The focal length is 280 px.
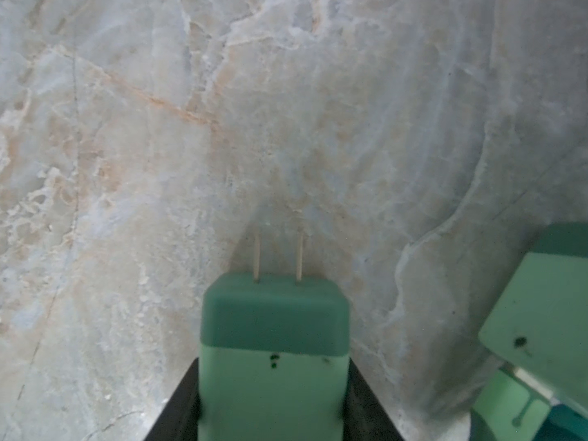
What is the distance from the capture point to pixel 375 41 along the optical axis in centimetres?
10.0

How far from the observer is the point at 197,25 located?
0.323 feet

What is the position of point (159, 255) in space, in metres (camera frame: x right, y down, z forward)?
(-0.050, 0.012, 0.099)

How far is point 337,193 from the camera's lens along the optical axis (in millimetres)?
100

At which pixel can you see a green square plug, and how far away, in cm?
(274, 323), 7.2 cm

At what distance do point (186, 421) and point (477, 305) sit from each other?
97 millimetres

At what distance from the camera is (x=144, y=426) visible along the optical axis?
99mm

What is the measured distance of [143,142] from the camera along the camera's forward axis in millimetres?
99

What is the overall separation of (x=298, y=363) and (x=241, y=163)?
64 mm

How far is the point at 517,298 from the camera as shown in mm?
90

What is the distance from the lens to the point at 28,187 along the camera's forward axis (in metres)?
0.098

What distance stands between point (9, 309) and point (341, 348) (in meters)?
0.124

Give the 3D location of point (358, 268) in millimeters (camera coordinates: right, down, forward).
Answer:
(22, 16, 100)

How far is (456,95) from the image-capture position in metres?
0.101

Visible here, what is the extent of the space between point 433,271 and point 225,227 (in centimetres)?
7.4
